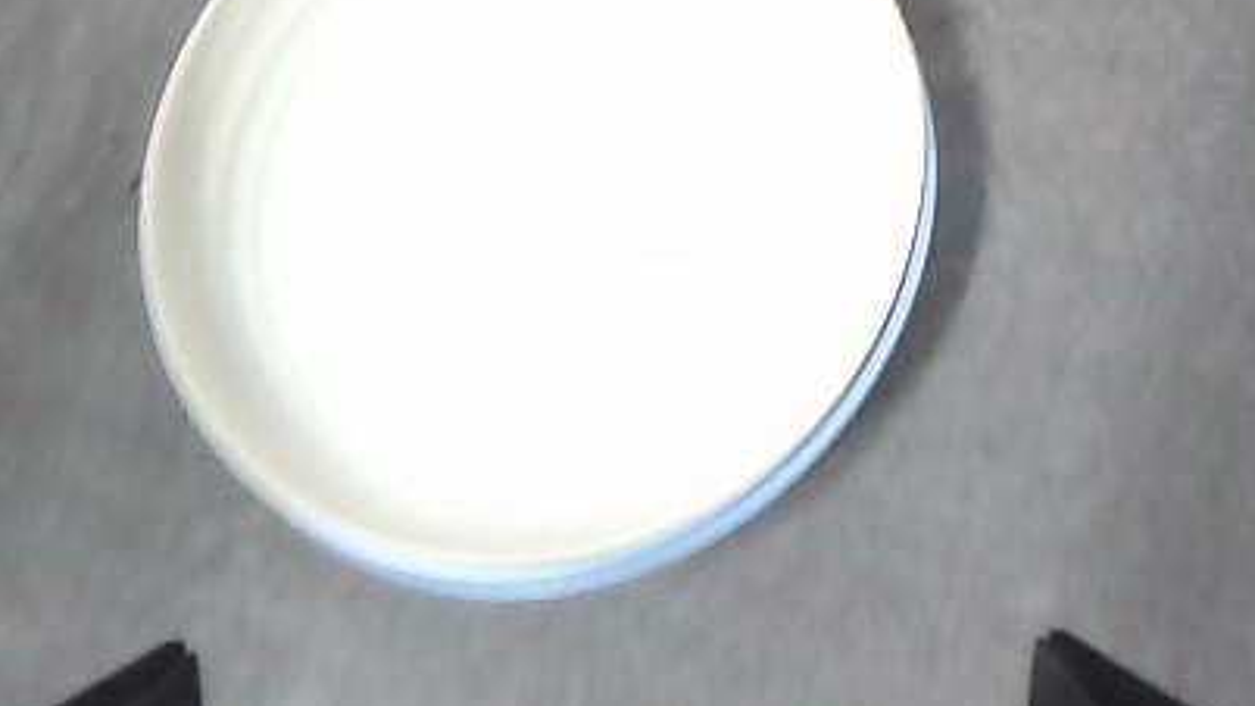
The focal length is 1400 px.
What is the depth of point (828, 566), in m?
0.335
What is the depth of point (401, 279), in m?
0.382
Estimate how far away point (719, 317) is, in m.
0.357
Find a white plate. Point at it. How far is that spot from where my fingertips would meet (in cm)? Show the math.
Where the fingertips would meet: at (626, 683), depth ≈ 12.3 cm
White plate: at (544, 176), depth ≈ 38.3 cm
Forward = object depth - fingertip depth = 38.3 - 12.3 = 26.0 cm
Right of the fingertips ≈ -2.0 cm
Down from the fingertips ≈ -7.6 cm
Straight-line distance = sqrt(forward^2 + right^2 + down^2) = sqrt(26.0^2 + (-2.0)^2 + (-7.6)^2) = 27.2 cm
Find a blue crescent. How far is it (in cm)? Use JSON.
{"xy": [791, 467], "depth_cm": 32.5}
